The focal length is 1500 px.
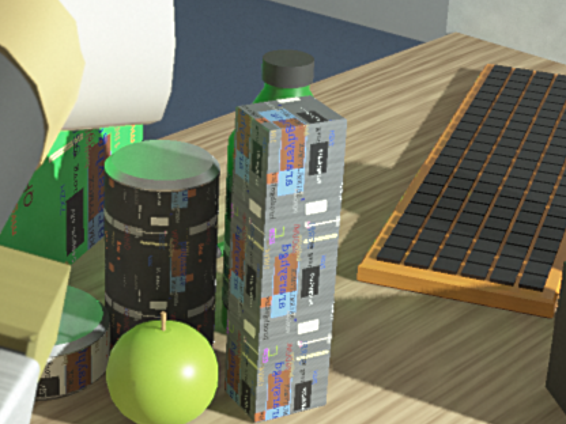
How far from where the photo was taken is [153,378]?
0.790 meters

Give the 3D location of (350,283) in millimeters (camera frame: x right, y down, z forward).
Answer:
(45, 47, 989)

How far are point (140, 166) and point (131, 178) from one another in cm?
1.5

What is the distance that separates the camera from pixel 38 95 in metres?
0.427

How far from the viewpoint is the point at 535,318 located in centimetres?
95.8

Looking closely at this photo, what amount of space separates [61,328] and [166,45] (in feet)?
1.320

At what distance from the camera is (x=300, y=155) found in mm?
771

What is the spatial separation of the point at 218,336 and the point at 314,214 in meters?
0.157

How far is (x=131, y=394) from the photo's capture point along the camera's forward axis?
0.795 meters

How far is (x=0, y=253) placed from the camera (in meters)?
0.367

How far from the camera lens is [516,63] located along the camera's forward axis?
4.613 feet

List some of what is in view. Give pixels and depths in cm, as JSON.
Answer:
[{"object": "box", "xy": [283, 254], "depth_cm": 79.2}, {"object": "keyboard", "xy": [502, 193], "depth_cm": 109.1}]

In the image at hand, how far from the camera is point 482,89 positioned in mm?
1289

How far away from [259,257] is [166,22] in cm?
33.1

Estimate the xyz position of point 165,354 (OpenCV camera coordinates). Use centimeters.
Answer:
(-6.3, 7.6, 79.4)
